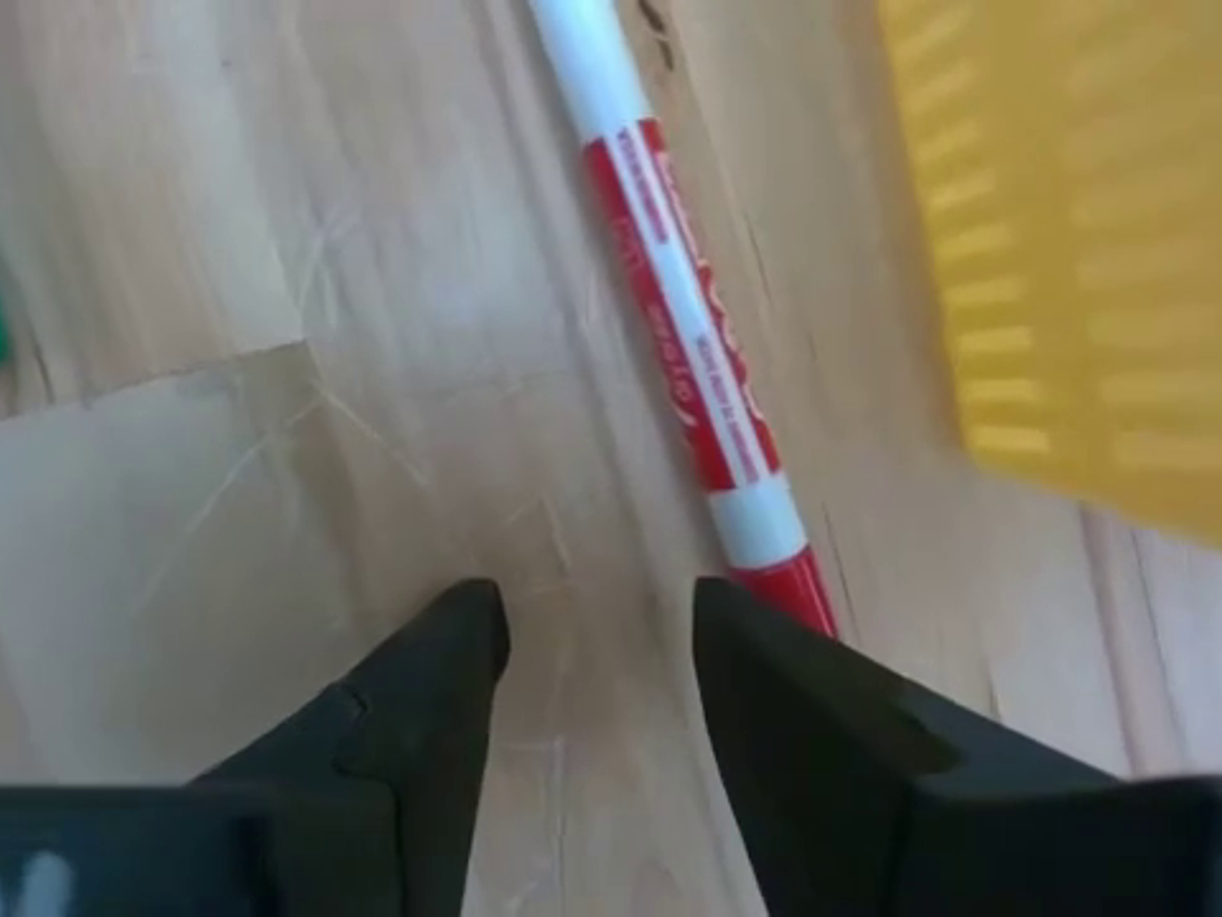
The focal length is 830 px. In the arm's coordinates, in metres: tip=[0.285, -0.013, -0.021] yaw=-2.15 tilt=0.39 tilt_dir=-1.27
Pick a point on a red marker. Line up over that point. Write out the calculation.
Red marker: at (673, 284)
Where the gripper would land: (588, 602)
Offset right in the picture ≈ 0.010 m
Offset up in the picture ≈ 0.041 m
Picture right, in the arm's axes = (cos(yaw), sin(yaw)) = (cos(-2.15), sin(-2.15)) = (-0.547, -0.837)
Picture up, in the arm's axes = (-sin(yaw), cos(yaw)) = (0.837, -0.547)
Move = offset right × picture right + offset up × picture up = 0.010 × (-0.547, -0.837) + 0.041 × (0.837, -0.547) = (0.029, -0.031) m
New position = tip + move = (0.285, -0.013) + (0.029, -0.031) = (0.314, -0.044) m
Length of the move = √(0.029² + (-0.031)²) = 0.042 m
Already lined up (within 0.02 m)? 0.042 ≥ 0.02, so no
